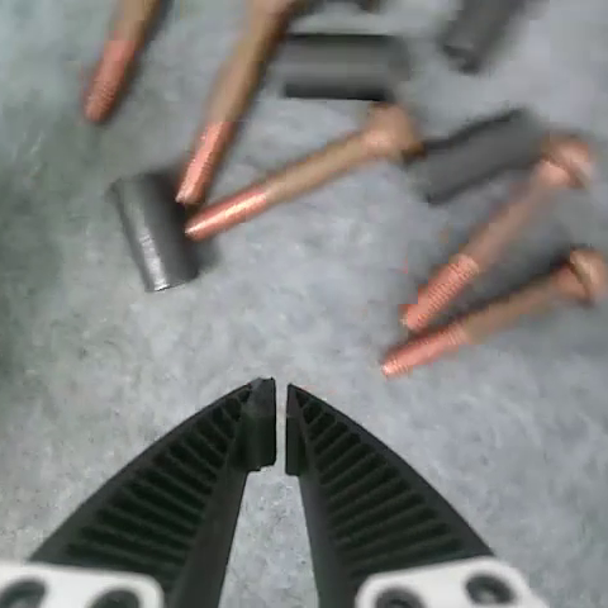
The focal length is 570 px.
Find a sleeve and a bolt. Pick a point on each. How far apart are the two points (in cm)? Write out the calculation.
Sleeve: pixel (153, 232), depth ≈ 17.1 cm
Bolt: pixel (295, 179), depth ≈ 17.3 cm
Offset across the image ≈ 4.6 cm
Depth offset = 17.3 - 17.1 = 0.2 cm
Total distance = sqrt(offset across the image^2 + depth offset^2) = sqrt(4.6^2 + 0.2^2) = 4.6 cm
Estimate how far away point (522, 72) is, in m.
0.178
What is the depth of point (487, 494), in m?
0.203
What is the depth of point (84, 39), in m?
0.176
